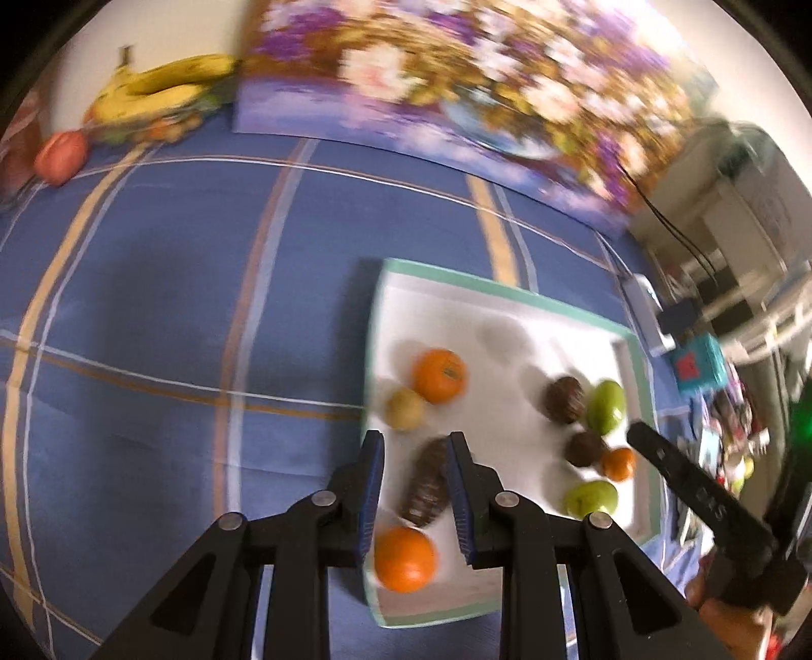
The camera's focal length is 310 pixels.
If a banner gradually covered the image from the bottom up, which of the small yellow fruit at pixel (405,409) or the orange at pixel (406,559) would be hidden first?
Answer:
The orange
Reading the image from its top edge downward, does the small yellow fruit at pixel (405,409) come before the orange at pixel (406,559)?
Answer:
Yes
